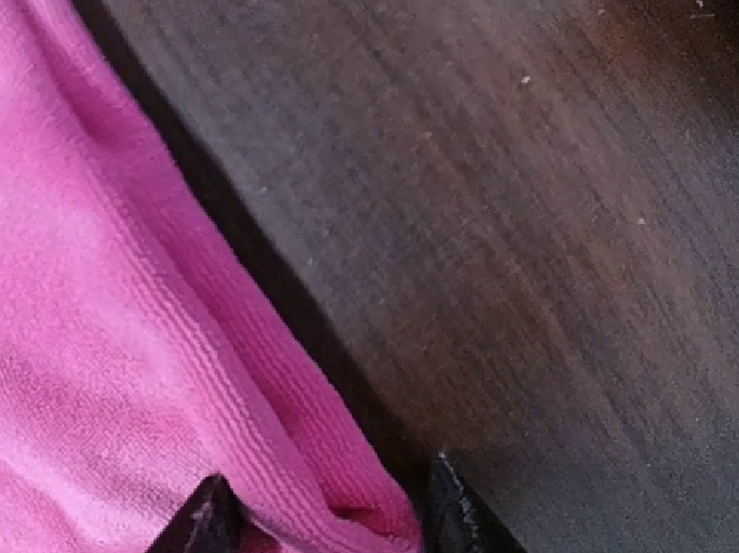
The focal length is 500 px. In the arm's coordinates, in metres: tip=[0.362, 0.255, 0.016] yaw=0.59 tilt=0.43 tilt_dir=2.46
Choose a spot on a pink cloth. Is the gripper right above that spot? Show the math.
Pink cloth: pixel (64, 352)
Where the gripper would land: (331, 500)
Offset right in the picture ~ -0.053 m
Offset up in the picture ~ 0.031 m
Picture right, in the arm's axes = (cos(yaw), sin(yaw)) = (cos(0.59), sin(0.59)) = (0.831, 0.556)
Picture up, in the arm's axes = (-sin(yaw), cos(yaw)) = (-0.556, 0.831)
Move = offset right * picture right + offset up * picture up = -0.053 * (0.831, 0.556) + 0.031 * (-0.556, 0.831) = (-0.061, -0.004) m
Target = tip + move = (0.362, 0.255) + (-0.061, -0.004) = (0.301, 0.251) m
Distance to move = sqrt((-0.061)**2 + (-0.004)**2) = 0.061 m
Lined up (within 0.02 m)? 0.061 >= 0.02, so no
